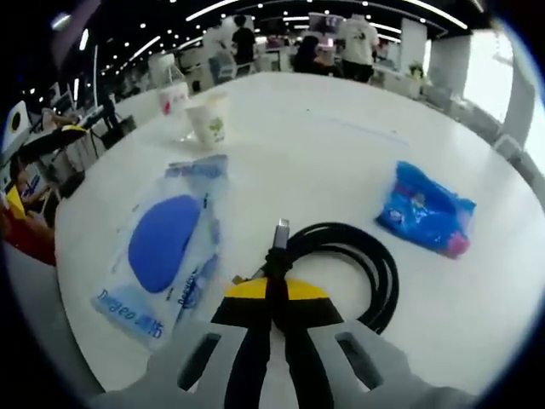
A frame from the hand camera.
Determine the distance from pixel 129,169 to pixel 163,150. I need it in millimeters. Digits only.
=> 84
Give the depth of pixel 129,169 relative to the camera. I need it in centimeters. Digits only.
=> 26.5
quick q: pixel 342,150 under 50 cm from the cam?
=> Yes.
